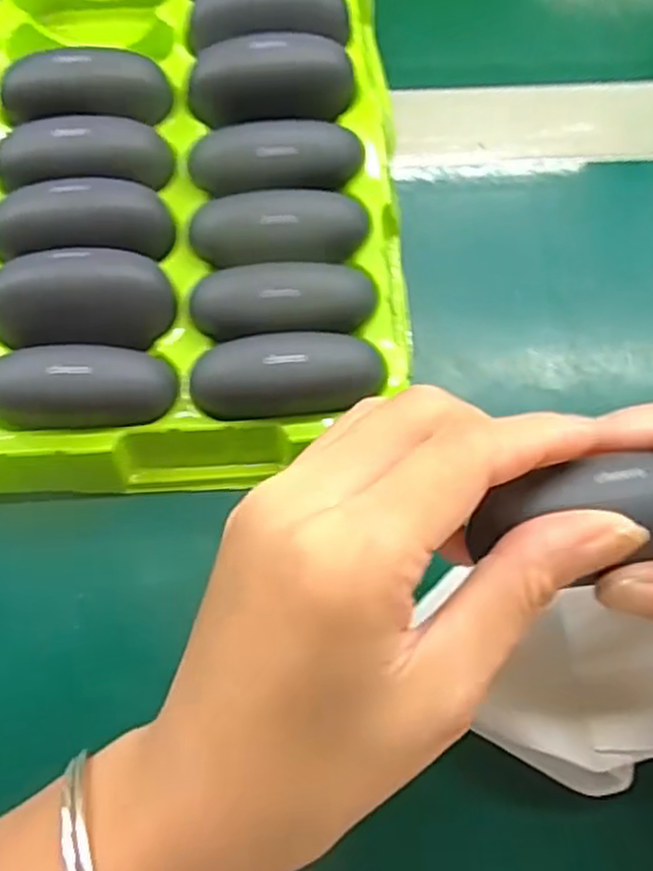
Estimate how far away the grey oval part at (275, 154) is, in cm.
27.7
